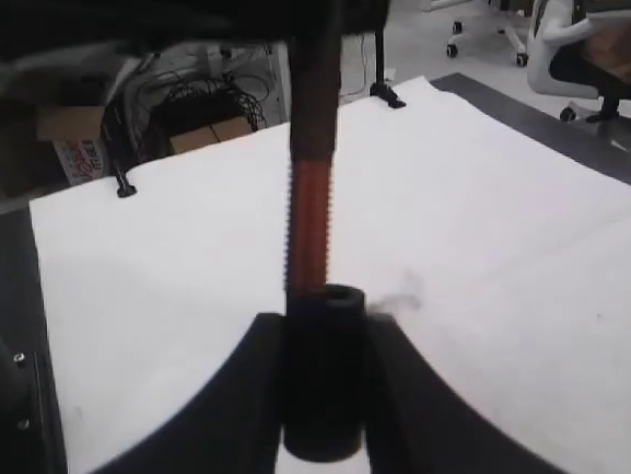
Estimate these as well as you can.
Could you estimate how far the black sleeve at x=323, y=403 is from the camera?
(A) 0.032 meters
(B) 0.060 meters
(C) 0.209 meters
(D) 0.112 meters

(D) 0.112 meters

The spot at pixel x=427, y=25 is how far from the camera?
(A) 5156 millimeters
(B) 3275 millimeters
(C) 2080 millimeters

(B) 3275 millimeters

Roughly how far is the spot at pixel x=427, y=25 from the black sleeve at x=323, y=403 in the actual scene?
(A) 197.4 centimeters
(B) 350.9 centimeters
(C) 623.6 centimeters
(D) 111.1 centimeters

(B) 350.9 centimeters

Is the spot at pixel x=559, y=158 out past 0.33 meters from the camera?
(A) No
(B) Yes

(B) Yes

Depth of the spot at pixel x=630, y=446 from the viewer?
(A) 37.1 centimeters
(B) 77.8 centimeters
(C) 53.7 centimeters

(A) 37.1 centimeters

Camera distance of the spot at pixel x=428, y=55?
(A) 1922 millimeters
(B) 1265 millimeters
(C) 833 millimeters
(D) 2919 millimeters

(D) 2919 millimeters

